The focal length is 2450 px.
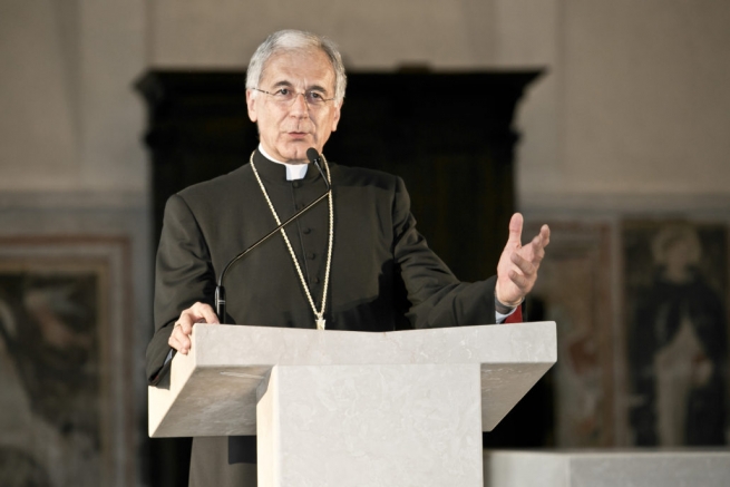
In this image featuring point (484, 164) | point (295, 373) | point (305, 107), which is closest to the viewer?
point (295, 373)

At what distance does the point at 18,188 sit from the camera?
50.9 ft

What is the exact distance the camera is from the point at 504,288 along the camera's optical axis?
205 inches

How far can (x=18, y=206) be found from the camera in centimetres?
1553

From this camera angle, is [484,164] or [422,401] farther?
[484,164]

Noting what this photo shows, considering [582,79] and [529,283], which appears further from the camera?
[582,79]

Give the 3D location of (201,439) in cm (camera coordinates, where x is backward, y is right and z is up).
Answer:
(-580, -39, -47)

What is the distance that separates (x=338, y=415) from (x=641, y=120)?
13030mm

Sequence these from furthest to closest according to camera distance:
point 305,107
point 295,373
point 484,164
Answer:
point 484,164 → point 305,107 → point 295,373

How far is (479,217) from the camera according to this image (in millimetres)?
15016

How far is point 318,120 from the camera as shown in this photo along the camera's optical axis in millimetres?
6062

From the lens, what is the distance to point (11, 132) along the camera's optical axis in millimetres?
15609

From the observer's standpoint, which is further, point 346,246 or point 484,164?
point 484,164

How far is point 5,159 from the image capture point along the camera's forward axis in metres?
15.6

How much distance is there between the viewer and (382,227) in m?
6.33

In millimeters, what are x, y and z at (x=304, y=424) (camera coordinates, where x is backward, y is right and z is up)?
(-4430, -109, -327)

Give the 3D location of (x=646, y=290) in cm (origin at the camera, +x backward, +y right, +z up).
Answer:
(-1709, 197, -33)

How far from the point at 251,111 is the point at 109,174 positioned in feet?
31.6

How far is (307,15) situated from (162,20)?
1.01 m

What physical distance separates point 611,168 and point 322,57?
11194mm

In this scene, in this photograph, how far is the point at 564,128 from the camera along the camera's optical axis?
1708cm

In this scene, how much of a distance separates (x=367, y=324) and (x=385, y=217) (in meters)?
0.49

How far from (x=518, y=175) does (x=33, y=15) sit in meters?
3.52
